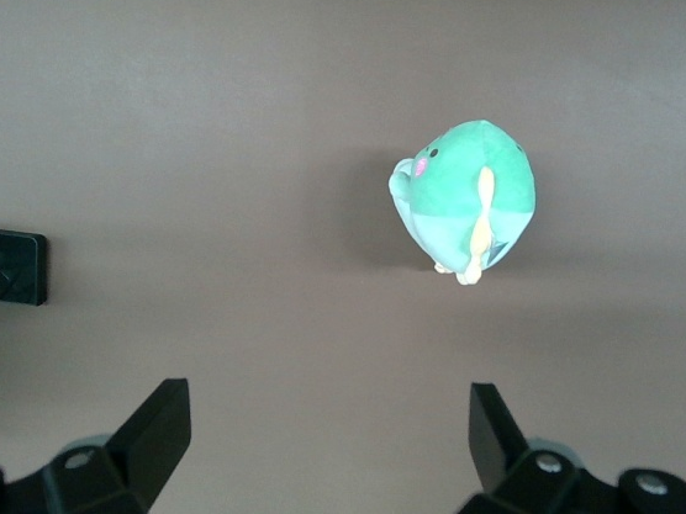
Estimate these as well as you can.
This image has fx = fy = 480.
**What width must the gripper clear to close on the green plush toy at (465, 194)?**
112 millimeters

